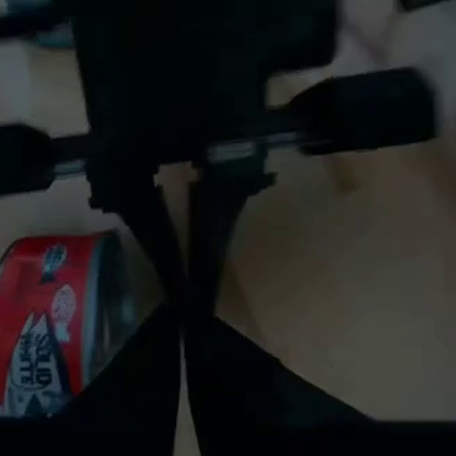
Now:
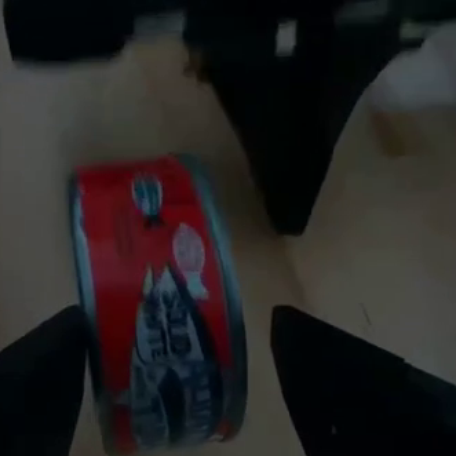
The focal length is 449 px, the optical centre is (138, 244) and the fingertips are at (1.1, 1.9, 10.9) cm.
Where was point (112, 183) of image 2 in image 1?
[32, 251]
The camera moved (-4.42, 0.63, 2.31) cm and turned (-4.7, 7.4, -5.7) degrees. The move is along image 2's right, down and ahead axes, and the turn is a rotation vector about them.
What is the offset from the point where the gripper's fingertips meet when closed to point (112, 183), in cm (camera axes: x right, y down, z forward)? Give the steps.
Same point in image 1: (32, 251)
Lens distortion: small
Corrected for the turn = (32, 251) rotated by (4.7, -7.4, 5.7) degrees = (-30, 200)
Shift in x = -30 − 112 = -142 px
Pixels from centre = -30 − 138 = -168 px
Depth = (focal length × move right − pixels from centre × move ahead) ÷ shift = (449 × (-4.42) − (-168) × 2.31) ÷ (-142) = (-1984.58 − (-388.08)) ÷ (-142) = -1596.5 ÷ (-142) = 11.2 cm
Right of the camera = (x − centre x) × depth ÷ focal length = (112 − 138) × 11.2 ÷ 449 = -0.6 cm
Down from the camera = (y − centre y) × depth ÷ focal length = (183 − 244) × 11.2 ÷ 449 = -1.5 cm
From the fingertips = (right, down, depth) − fingertips = (-0.6, -1.5, 11.2) − (1.1, 1.9, 10.9) = (-1.7, -3.4, 0.3) cm
Would closing now pinch that exact spot? no
